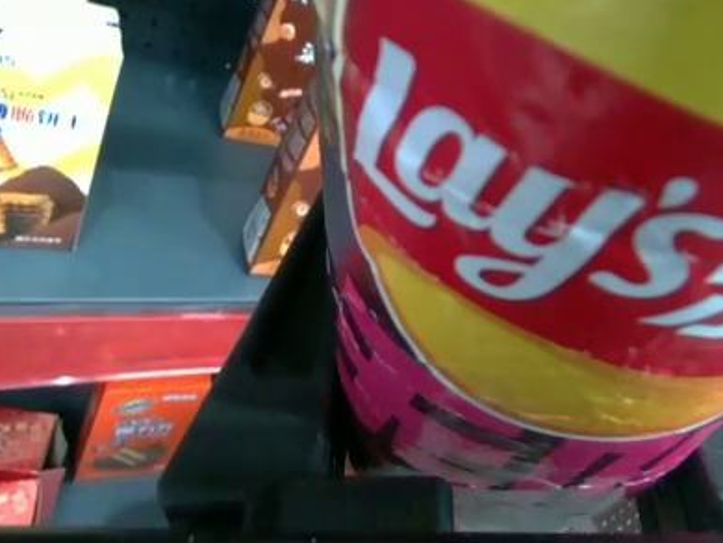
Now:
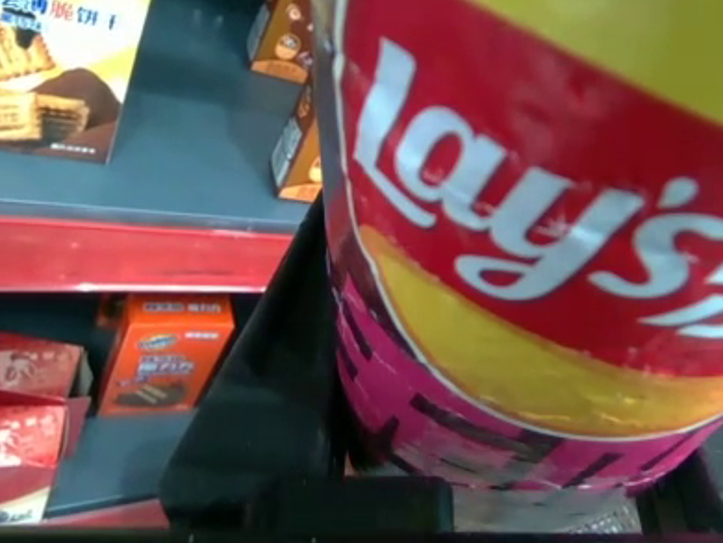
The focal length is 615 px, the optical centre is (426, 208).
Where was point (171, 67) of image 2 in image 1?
[142, 139]
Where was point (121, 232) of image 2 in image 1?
[87, 324]
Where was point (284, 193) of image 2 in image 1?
[255, 269]
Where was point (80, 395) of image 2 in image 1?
[54, 466]
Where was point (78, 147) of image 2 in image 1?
[43, 238]
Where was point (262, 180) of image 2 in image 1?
[233, 256]
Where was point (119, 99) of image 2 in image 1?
[84, 191]
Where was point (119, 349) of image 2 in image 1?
[95, 415]
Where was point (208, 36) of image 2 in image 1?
[181, 103]
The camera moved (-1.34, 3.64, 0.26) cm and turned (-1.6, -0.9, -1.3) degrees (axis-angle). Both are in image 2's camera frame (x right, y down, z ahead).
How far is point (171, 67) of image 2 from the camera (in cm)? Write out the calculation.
Match in image 1: (142, 139)
Lens distortion: small
Without the rotation = (142, 139) rotated by (1.6, 0.9, 1.3) degrees = (154, 116)
Shift in y = 116 - 67 = 49 px
Pixels from centre = 116 - 208 = -92 px
Depth = (focal length * move down - pixels from centre * move ahead) / shift = (615 * 3.64 - (-92) * 0.26) / 49 = (2238.6 - (-23.92)) / 49 = 2262.52 / 49 = 46.2 cm
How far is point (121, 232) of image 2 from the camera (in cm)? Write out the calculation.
Match in image 1: (87, 324)
Lens distortion: small
Without the rotation = (87, 324) rotated by (1.6, 0.9, 1.3) degrees = (99, 298)
Shift in y = 298 - 232 = 66 px
Pixels from centre = 298 - 208 = 90 px
Depth = (focal length * move down - pixels from centre * move ahead) / shift = (615 * 3.64 - 90 * 0.26) / 66 = (2238.6 - 23.4) / 66 = 2215.2 / 66 = 33.6 cm
